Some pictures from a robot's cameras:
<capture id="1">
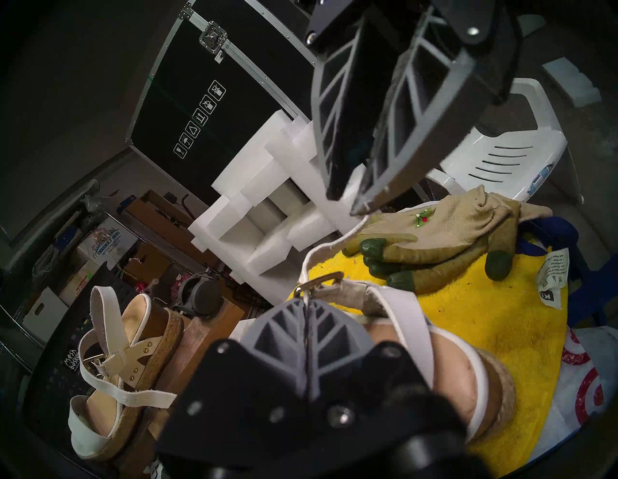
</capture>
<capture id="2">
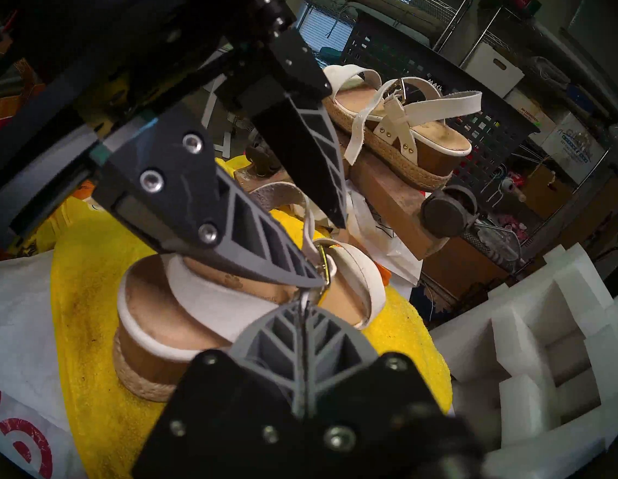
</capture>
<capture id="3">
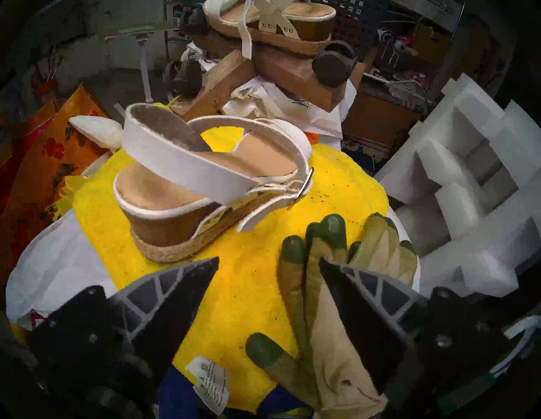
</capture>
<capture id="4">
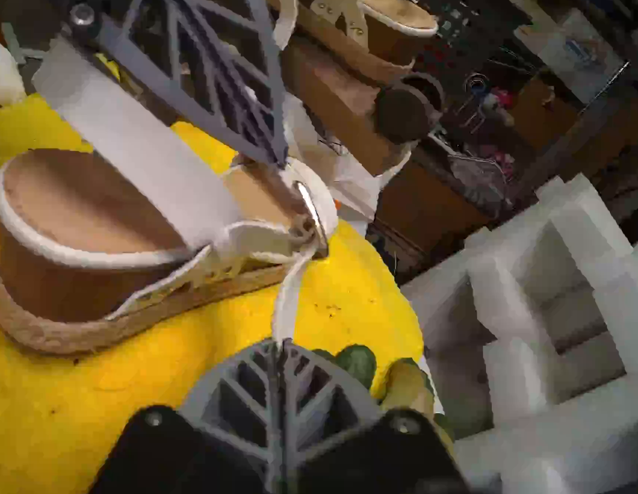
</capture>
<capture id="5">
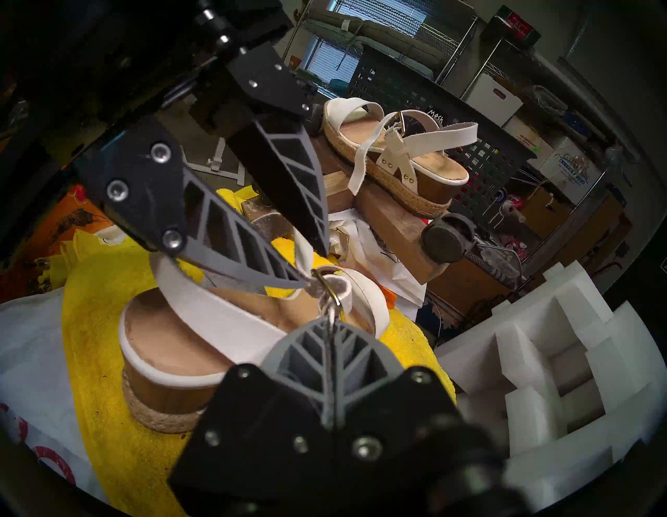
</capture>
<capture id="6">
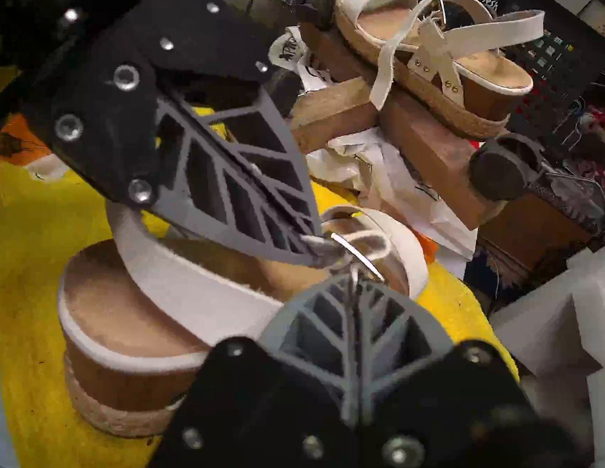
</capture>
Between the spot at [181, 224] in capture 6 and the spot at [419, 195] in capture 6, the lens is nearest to the spot at [181, 224] in capture 6.
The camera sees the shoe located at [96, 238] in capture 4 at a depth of 0.10 metres.
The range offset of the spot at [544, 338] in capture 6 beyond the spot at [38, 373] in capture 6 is 0.81 metres.
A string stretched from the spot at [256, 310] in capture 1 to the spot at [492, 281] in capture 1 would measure 1.91 metres.
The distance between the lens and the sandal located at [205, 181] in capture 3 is 0.10 metres.
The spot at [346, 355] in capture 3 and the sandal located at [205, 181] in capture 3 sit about 0.17 metres from each other.
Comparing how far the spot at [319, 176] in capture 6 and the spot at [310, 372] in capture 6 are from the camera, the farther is the spot at [319, 176] in capture 6.
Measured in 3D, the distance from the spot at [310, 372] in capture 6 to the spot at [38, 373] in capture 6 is 0.14 metres.
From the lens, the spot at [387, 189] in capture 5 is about 0.32 metres away.
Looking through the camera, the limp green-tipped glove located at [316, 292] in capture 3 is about 0.16 metres away.
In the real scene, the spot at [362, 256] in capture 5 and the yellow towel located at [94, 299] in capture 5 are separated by 0.29 metres, point to point.
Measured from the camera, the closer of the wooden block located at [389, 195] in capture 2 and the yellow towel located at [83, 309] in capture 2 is the yellow towel.
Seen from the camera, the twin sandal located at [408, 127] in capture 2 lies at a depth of 0.26 metres.
